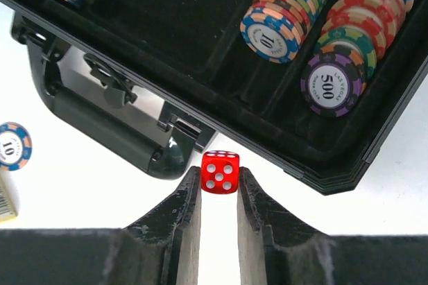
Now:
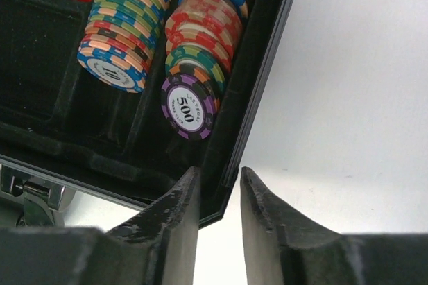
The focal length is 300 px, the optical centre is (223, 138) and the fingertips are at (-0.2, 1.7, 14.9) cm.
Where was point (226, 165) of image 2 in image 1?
[369, 143]
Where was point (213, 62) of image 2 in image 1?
[371, 47]
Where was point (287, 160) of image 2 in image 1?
[402, 154]
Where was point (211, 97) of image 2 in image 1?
[361, 80]
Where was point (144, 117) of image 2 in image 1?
[287, 86]
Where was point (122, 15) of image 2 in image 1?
out of view
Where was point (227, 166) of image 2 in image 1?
[369, 144]
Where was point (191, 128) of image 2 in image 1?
[327, 105]
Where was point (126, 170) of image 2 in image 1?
[270, 129]
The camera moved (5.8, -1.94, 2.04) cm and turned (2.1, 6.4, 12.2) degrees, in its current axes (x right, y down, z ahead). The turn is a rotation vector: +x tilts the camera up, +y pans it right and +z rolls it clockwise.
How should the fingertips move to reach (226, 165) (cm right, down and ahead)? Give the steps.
In image 1: (369, 143)
Lens distortion: small
Corrected for the turn = (369, 143) rotated by (-2.1, -6.4, -12.2) degrees = (329, 127)
Parallax in x = 329 − 226 = 103 px
Pixels from centre = 329 − 223 = 106 px
Depth = (focal length × move right − pixels from centre × move ahead) / parallax = (300 × 5.8 − 106 × 2.04) / 103 = (1740 − 216.24) / 103 = 1523.76 / 103 = 14.8 cm
Right of the camera = (x − centre x) × depth / focal length = (226 − 223) × 14.8 / 300 = 0.1 cm
Down from the camera = (y − centre y) × depth / focal length = (165 − 138) × 14.8 / 300 = 1.3 cm
Offset = (right, down, depth) − fingertips = (0.1, 1.3, 14.8) − (-0.2, 1.7, 14.9) = (0.3, -0.4, -0.1) cm
Between the fingers? yes
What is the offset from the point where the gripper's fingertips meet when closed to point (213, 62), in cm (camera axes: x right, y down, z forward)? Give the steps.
In image 1: (371, 47)
Lens distortion: small
Corrected for the turn = (371, 47) rotated by (-2.1, -6.4, -12.2) degrees = (310, 38)
Parallax in x = 310 − 213 = 97 px
Pixels from centre = 310 − 223 = 87 px
Depth = (focal length × move right − pixels from centre × move ahead) / parallax = (300 × 5.8 − 87 × 2.04) / 97 = (1740 − 177.48) / 97 = 1562.52 / 97 = 16.1 cm
Right of the camera = (x − centre x) × depth / focal length = (213 − 223) × 16.1 / 300 = -0.5 cm
Down from the camera = (y − centre y) × depth / focal length = (62 − 138) × 16.1 / 300 = -4.1 cm
Offset = (right, down, depth) − fingertips = (-0.5, -4.1, 16.1) − (-0.2, 1.7, 14.9) = (-0.3, -5.8, 1.2) cm
Between the fingers? no
